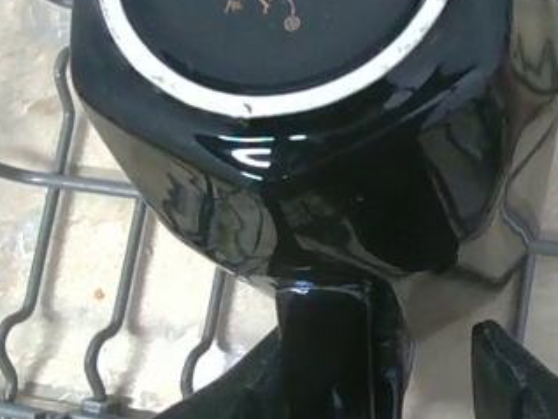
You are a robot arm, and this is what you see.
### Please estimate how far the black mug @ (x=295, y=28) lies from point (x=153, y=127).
about 2.2 cm

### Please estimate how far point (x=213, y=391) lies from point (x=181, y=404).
about 0.6 cm

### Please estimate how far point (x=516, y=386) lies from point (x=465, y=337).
about 9.0 cm

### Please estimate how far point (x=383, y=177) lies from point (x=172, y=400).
about 13.8 cm

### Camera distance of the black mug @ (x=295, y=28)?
about 8.8 cm

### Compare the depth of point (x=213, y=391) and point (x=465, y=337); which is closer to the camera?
point (x=213, y=391)

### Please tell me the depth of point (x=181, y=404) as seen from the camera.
about 10.0 cm

